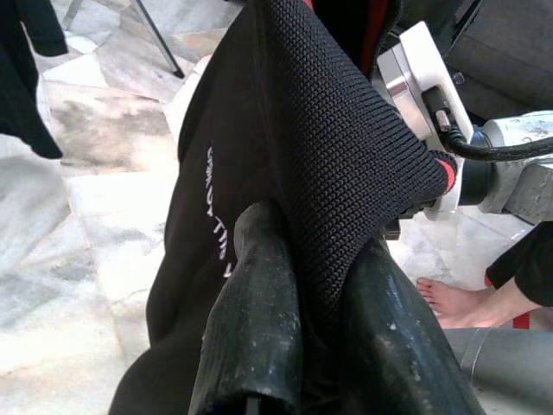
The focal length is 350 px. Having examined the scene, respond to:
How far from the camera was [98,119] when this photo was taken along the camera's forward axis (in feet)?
3.340

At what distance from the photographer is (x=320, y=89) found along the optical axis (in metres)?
0.069

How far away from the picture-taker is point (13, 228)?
806mm

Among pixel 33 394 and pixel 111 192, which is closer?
pixel 33 394

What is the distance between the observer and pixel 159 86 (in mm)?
1148

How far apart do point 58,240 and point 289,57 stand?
2.996 feet

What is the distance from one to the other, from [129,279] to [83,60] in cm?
78.4

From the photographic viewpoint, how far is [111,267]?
0.812 m

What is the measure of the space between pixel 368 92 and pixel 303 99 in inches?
0.52

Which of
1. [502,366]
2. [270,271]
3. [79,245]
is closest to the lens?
[270,271]

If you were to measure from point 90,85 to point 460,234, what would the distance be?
1.292 metres

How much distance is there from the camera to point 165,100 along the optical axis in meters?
1.122

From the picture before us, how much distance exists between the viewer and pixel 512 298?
834mm

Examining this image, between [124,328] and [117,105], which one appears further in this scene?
[117,105]

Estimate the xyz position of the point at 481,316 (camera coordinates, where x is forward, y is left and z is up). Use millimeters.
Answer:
(859, -499, -262)

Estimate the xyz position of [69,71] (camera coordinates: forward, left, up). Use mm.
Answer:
(1090, 662, 439)

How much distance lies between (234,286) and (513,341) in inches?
15.06

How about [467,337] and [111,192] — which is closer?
[467,337]

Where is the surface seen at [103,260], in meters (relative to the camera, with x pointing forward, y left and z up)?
(0.816, 0.413, -0.118)

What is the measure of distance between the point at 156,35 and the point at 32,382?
3.240 ft

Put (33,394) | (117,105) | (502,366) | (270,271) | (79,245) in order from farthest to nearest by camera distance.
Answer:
(117,105) → (79,245) → (33,394) → (502,366) → (270,271)

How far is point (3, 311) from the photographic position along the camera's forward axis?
715 mm

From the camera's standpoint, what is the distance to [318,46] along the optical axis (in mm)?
71
